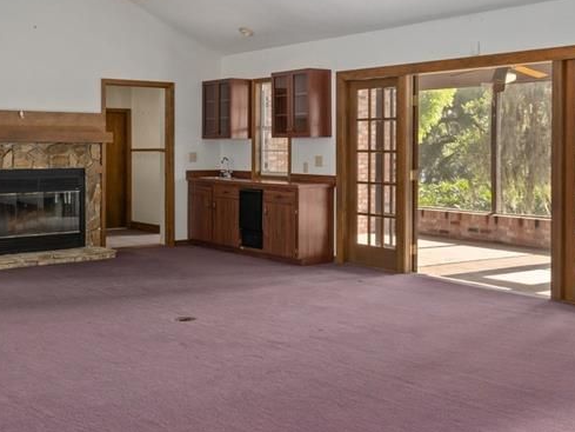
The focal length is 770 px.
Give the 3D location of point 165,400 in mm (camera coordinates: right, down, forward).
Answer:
(-655, 981, 4083)

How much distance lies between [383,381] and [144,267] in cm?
454

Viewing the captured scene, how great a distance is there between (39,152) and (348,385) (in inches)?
230

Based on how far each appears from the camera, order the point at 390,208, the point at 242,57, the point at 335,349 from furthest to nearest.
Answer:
the point at 242,57, the point at 390,208, the point at 335,349

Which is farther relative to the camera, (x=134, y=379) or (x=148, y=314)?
(x=148, y=314)

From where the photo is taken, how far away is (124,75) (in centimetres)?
970

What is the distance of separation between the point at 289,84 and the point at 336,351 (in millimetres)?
4859

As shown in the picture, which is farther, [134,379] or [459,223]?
[459,223]

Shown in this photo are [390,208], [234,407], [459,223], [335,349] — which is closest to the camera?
[234,407]

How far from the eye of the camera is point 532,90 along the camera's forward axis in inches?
513

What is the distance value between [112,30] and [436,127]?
714 cm

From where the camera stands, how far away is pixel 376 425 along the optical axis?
3822 millimetres

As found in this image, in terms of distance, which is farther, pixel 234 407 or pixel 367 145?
pixel 367 145

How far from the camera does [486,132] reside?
1392cm

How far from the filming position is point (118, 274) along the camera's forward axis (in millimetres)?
8014

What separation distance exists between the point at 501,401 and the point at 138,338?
2463 millimetres

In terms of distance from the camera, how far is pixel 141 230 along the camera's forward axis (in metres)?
11.8

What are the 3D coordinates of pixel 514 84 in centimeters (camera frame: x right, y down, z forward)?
(377, -222, 1315)

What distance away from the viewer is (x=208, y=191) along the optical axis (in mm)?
10106

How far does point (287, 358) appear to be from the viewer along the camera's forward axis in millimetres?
4954

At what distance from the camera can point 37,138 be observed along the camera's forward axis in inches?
339

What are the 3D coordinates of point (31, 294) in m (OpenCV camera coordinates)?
(-2.35, 0.72, 6.87)

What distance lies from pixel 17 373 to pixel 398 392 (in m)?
2.22
